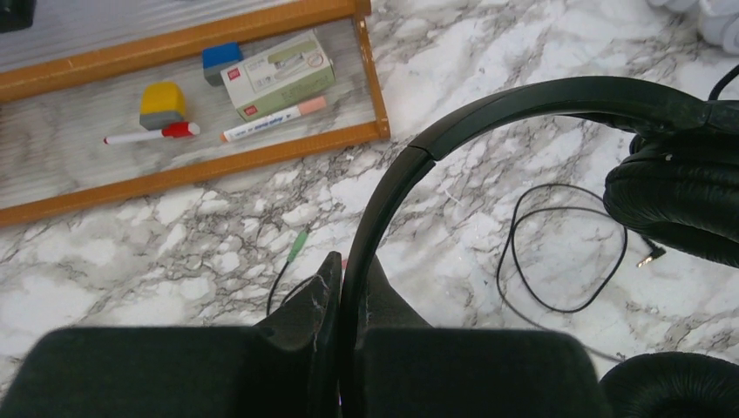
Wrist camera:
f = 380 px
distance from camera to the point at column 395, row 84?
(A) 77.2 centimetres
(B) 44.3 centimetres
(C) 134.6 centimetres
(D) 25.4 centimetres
B
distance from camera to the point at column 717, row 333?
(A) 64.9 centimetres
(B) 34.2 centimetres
B
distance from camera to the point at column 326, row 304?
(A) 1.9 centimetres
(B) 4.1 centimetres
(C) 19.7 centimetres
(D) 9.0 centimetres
D
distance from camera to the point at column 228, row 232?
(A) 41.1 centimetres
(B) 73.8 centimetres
A
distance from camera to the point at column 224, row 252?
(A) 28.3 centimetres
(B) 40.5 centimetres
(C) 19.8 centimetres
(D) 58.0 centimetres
B
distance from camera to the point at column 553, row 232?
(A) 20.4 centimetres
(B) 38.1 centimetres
B
